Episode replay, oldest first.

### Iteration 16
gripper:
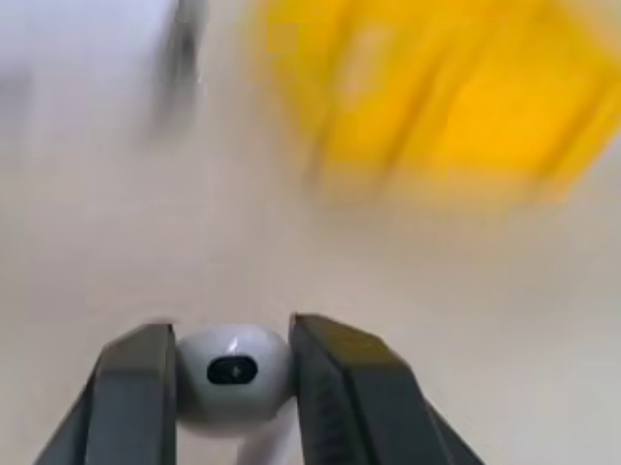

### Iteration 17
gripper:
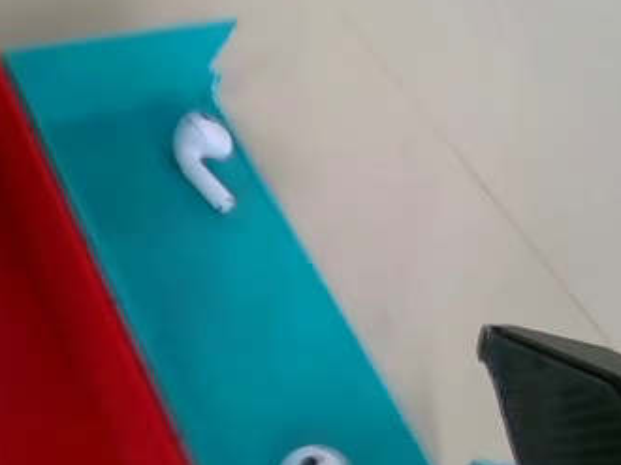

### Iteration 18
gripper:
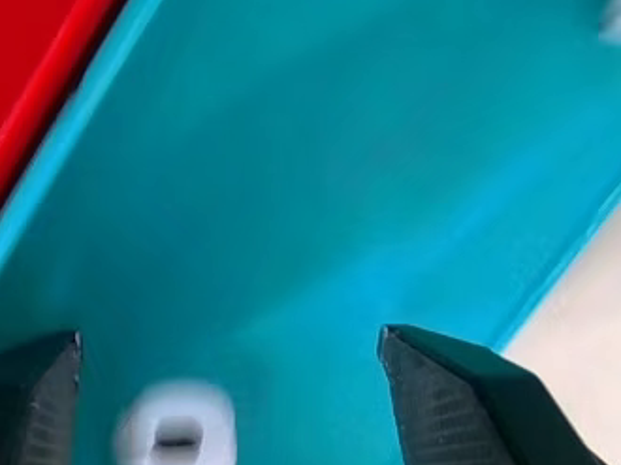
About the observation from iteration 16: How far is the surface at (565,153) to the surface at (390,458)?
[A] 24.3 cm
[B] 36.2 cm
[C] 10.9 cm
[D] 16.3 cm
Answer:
B
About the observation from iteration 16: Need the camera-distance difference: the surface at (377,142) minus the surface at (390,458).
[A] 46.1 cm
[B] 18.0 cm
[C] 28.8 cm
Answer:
C
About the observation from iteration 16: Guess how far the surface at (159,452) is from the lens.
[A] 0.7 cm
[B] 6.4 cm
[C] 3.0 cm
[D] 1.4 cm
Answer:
B
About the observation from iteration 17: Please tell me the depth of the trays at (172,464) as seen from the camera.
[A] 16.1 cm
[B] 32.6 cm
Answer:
A
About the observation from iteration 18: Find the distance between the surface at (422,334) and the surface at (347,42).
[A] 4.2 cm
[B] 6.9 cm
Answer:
A
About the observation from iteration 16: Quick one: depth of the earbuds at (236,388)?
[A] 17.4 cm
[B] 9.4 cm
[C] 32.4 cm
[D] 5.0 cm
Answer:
B
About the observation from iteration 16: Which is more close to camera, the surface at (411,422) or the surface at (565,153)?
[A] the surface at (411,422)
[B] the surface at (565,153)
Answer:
A
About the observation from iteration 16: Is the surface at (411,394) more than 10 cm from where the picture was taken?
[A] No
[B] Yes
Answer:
A
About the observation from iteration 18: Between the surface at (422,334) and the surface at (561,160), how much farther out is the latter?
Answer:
2.5 cm
